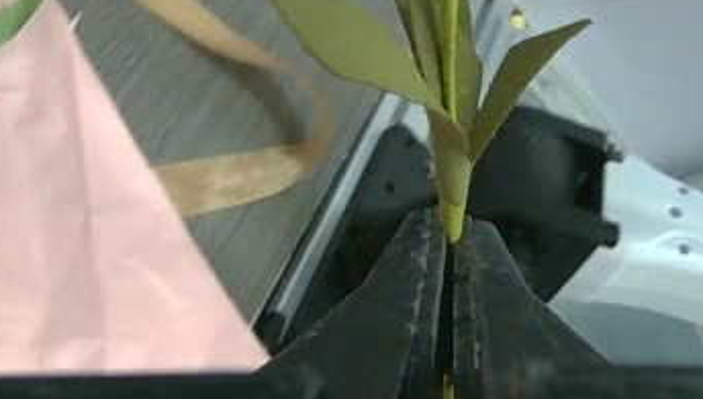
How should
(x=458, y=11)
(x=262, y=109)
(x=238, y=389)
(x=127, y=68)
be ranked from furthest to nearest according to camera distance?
(x=262, y=109) > (x=127, y=68) > (x=458, y=11) > (x=238, y=389)

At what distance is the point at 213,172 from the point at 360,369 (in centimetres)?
37.2

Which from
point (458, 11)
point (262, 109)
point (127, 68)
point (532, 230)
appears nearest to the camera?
point (458, 11)

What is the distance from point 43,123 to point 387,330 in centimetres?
32.6

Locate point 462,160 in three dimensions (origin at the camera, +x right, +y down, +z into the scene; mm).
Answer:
(16, -6, 128)

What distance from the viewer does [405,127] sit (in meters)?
0.551

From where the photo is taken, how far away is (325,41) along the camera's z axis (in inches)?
5.20

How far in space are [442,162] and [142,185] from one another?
0.296 metres

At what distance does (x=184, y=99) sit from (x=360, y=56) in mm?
335

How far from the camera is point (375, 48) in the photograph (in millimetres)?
127

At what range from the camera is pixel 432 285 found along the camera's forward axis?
111mm

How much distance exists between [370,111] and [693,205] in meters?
0.214

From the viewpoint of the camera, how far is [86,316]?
1.235 ft

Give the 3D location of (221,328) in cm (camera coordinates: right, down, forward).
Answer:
(-5.6, 5.6, 40.5)

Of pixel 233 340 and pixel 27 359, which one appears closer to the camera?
pixel 27 359

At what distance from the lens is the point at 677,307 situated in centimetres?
40.7

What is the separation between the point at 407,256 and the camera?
121 mm

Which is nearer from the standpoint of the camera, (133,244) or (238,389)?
(238,389)

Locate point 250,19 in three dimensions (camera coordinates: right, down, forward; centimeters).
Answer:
(-5.6, -10.2, 50.0)

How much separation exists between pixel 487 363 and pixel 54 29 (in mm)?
360

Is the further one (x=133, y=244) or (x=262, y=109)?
(x=262, y=109)

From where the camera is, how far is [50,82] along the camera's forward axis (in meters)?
0.396

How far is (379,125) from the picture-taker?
21.56 inches
